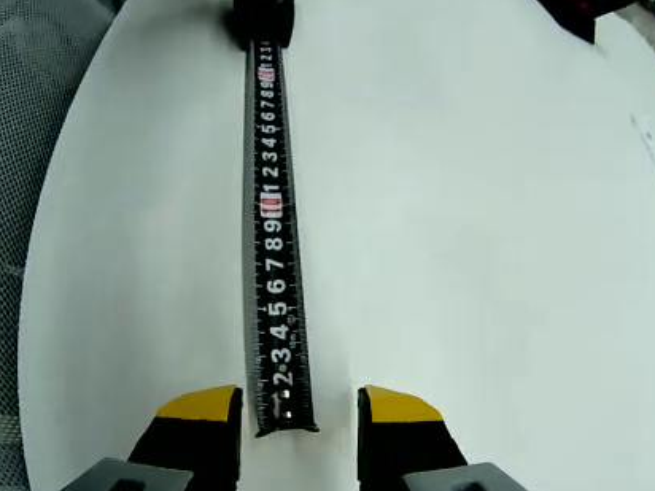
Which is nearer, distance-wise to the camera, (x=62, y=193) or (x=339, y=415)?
(x=339, y=415)

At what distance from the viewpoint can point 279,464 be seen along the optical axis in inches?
5.09

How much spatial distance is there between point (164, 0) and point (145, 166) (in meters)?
0.219

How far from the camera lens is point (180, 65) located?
0.206 meters

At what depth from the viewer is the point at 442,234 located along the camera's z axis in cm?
17.7

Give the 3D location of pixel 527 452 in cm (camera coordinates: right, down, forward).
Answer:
(11.4, 11.8, 13.9)

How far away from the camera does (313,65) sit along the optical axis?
0.213 meters

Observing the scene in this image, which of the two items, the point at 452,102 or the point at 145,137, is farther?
the point at 452,102

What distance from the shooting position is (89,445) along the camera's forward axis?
0.384 ft

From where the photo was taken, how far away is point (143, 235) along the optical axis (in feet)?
0.523

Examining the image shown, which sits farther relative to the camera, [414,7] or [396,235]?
[414,7]

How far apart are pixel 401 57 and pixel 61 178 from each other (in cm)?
26.0

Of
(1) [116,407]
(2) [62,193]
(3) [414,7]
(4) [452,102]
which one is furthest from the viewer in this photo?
(3) [414,7]

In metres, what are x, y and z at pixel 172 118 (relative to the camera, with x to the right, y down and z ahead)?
(-0.098, -0.081, 0.188)

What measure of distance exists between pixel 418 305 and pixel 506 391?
0.071 m

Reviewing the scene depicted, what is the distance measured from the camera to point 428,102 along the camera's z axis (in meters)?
0.211

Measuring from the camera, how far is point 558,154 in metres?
0.211

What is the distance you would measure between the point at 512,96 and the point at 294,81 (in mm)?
177

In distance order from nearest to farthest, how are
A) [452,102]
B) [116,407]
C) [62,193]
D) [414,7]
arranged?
[116,407]
[62,193]
[452,102]
[414,7]

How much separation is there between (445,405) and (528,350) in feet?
0.194

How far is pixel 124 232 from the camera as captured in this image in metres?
0.159

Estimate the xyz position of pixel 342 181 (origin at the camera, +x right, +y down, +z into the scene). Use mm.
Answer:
(8, -35, 182)

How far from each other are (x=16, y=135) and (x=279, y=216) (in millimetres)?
217
